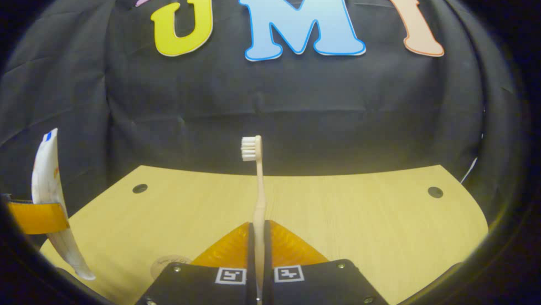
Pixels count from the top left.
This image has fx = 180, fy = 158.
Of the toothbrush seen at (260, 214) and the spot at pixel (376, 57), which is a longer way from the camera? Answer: It would be the spot at pixel (376, 57).
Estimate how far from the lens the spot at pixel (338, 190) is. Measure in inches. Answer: I'd say 15.9 in.
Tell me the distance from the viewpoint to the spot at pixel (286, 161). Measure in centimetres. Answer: Approximately 59.0 cm.
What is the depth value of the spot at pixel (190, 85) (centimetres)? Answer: Depth: 55.6 cm.
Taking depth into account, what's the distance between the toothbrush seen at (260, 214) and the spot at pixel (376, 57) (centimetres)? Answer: About 54.6 cm.
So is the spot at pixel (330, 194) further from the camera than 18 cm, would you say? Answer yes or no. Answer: yes
